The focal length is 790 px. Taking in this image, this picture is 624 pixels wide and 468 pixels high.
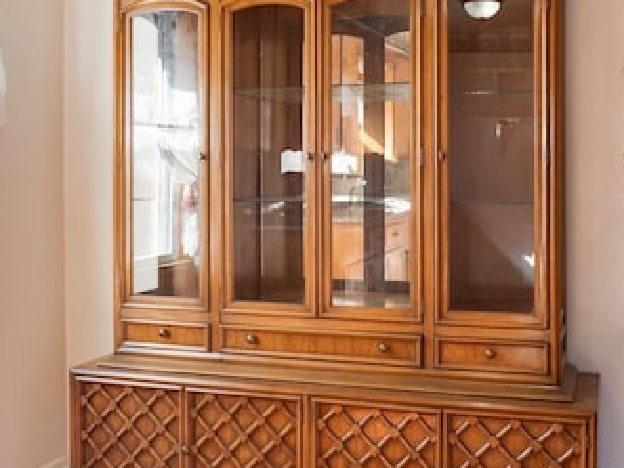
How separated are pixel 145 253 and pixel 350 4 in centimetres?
120

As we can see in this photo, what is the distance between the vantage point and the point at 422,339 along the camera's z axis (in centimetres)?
263

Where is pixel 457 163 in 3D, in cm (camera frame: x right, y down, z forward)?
(48, -23, 260)

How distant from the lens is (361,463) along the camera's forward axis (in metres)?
2.59

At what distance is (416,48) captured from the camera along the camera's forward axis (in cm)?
261

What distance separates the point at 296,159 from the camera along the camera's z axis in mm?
2829

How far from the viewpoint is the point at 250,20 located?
9.36 feet

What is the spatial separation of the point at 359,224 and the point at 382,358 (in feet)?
1.53

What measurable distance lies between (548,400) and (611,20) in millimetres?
1356

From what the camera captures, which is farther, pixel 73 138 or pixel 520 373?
pixel 73 138

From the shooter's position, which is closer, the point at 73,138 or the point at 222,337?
the point at 222,337

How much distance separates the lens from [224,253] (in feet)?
9.45

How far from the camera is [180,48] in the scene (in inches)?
117

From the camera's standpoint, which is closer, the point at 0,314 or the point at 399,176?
the point at 399,176

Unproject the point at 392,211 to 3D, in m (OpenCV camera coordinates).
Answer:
(0.28, -0.08, 2.70)

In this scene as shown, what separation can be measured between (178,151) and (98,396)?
3.09 feet

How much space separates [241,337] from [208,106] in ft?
2.76

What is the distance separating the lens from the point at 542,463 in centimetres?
240

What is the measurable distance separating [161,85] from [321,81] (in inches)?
25.9

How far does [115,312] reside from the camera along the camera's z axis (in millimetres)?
3077

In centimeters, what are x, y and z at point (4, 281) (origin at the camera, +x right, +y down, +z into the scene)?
(-122, 19, 324)
